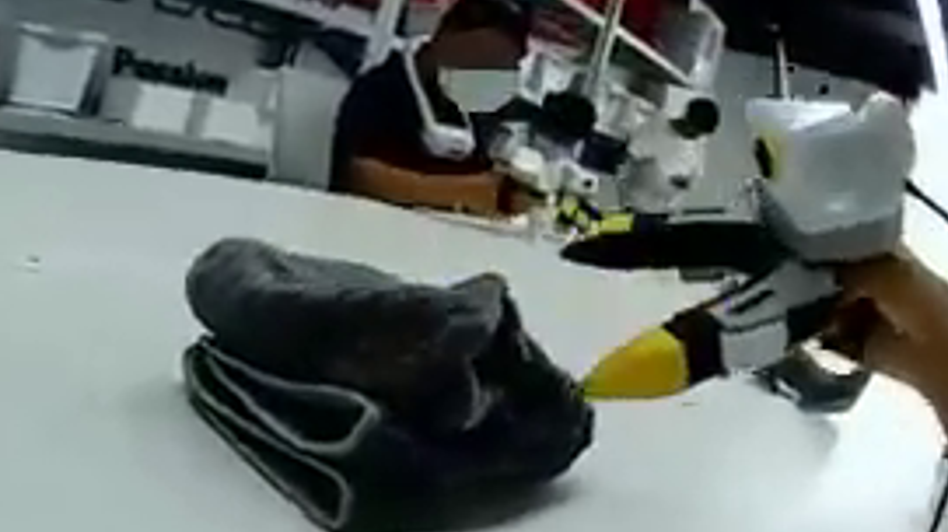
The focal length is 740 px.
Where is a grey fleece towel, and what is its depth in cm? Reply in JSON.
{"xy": [390, 400], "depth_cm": 31.7}
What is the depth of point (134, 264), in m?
0.61
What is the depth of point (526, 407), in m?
0.36
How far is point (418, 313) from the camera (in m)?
0.32
